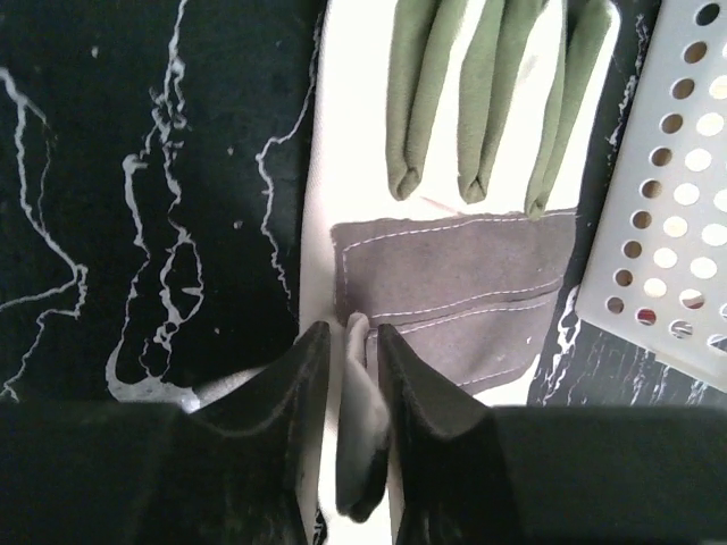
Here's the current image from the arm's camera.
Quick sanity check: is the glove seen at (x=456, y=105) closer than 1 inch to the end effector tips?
nope
